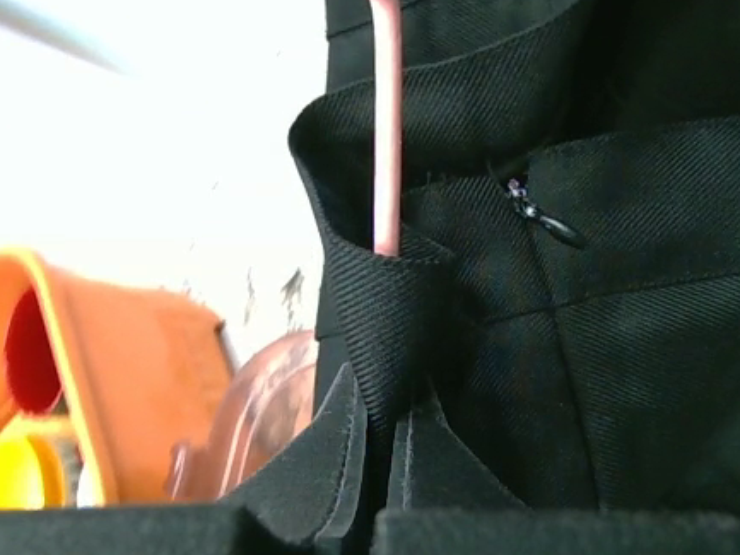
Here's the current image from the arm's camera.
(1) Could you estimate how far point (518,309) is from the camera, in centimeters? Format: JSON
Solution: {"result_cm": 15.2}
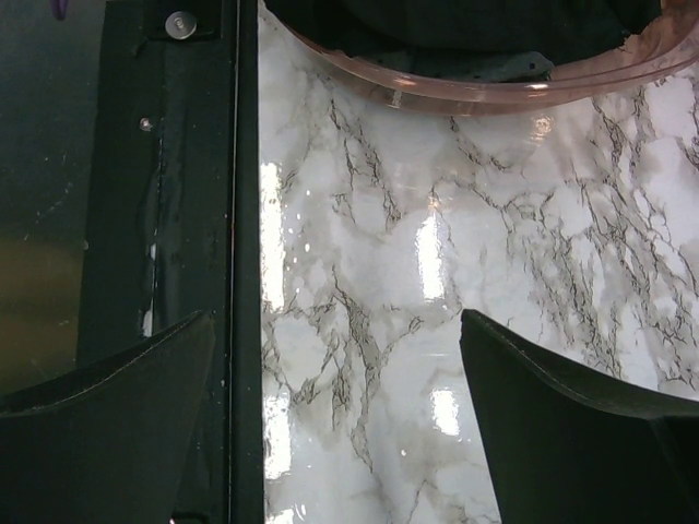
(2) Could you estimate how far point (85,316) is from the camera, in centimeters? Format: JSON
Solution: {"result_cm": 35.1}
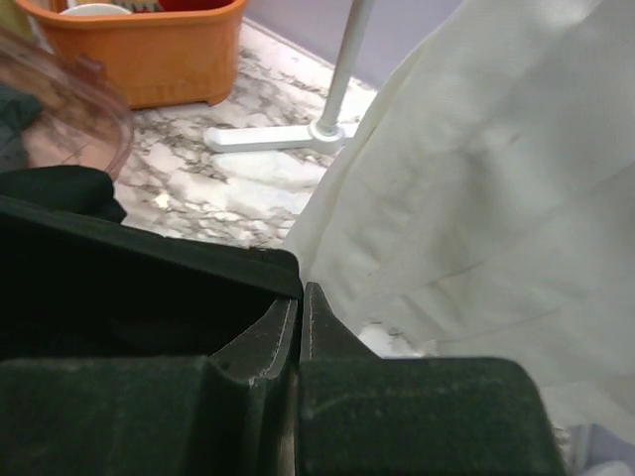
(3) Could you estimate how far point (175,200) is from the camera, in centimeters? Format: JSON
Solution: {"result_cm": 53.6}
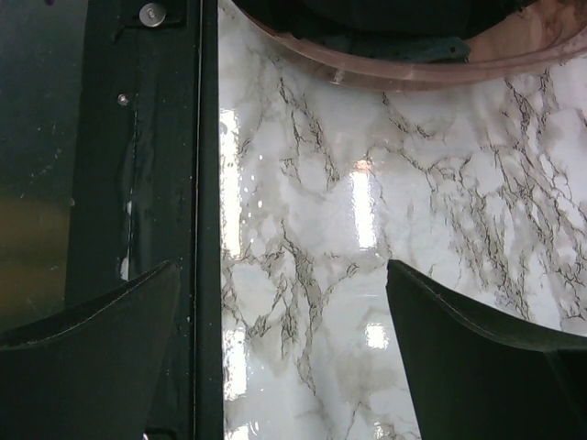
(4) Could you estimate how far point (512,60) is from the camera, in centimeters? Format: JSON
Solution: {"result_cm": 26.7}
